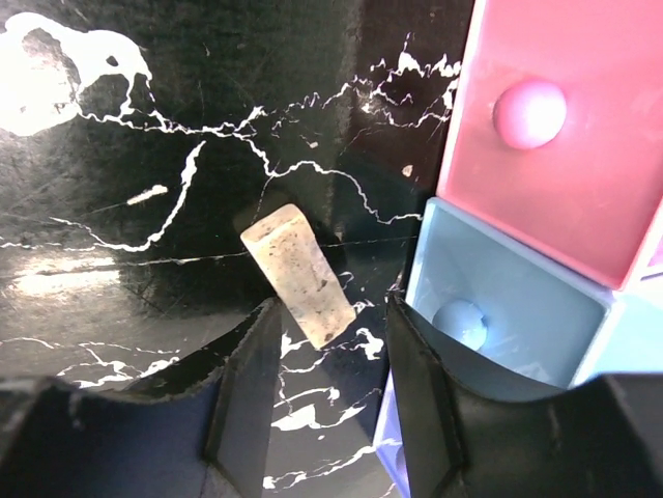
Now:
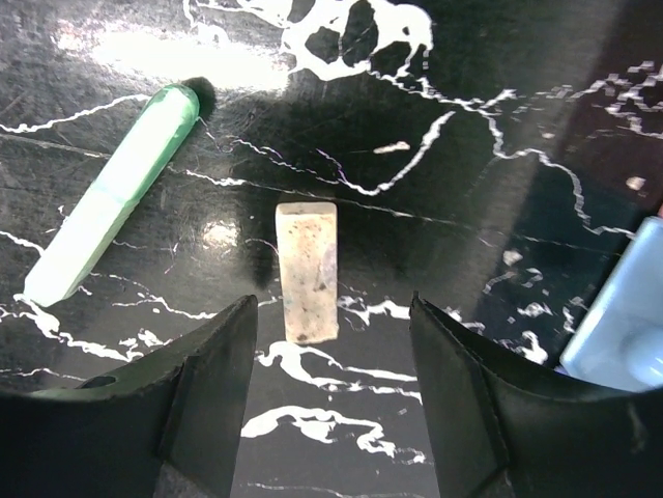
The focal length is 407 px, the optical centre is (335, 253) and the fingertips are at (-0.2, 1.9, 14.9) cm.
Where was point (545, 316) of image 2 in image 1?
[369, 310]
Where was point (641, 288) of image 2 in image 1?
[438, 264]
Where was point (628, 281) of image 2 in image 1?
[427, 260]
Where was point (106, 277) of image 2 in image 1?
out of view
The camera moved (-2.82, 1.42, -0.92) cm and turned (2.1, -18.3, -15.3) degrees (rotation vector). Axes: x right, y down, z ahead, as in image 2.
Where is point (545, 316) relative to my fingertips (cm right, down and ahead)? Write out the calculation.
Match in image 1: (369, 310)
Lens distortion: small
Without the rotation = (369, 310) rotated by (-2.1, 18.3, 15.3) degrees = (487, 356)
Parallax in x = 487 - 545 = -58 px
Pixels from centre = 487 - 335 = 152 px
Depth = (focal length × move right - pixels from centre × move ahead) / parallax = (407 × (-2.82) - 152 × (-0.92)) / (-58) = (-1147.74 - (-139.84)) / (-58) = -1007.9 / (-58) = 17.4 cm
Right of the camera = (x - centre x) × depth / focal length = (545 - 335) × 17.4 / 407 = 9.0 cm
Down from the camera = (y - centre y) × depth / focal length = (316 - 253) × 17.4 / 407 = 2.7 cm
Offset = (right, down, depth) - fingertips = (9.0, 2.7, 17.4) - (-0.2, 1.9, 14.9) = (9.2, 0.8, 2.5) cm
Between the fingers? no
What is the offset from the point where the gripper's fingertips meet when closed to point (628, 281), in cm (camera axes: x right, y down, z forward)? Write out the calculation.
Match in image 1: (427, 260)
Lens distortion: small
Without the rotation = (427, 260) rotated by (-2.1, 18.3, 15.3) degrees = (570, 323)
Parallax in x = 570 - 628 = -58 px
Pixels from centre = 570 - 335 = 235 px
Depth = (focal length × move right - pixels from centre × move ahead) / parallax = (407 × (-2.82) - 235 × (-0.92)) / (-58) = (-1147.74 - (-216.2)) / (-58) = -931.54 / (-58) = 16.1 cm
Right of the camera = (x - centre x) × depth / focal length = (628 - 335) × 16.1 / 407 = 11.6 cm
Down from the camera = (y - centre y) × depth / focal length = (281 - 253) × 16.1 / 407 = 1.1 cm
Offset = (right, down, depth) - fingertips = (11.6, 1.1, 16.1) - (-0.2, 1.9, 14.9) = (11.8, -0.8, 1.2) cm
Between the fingers? no
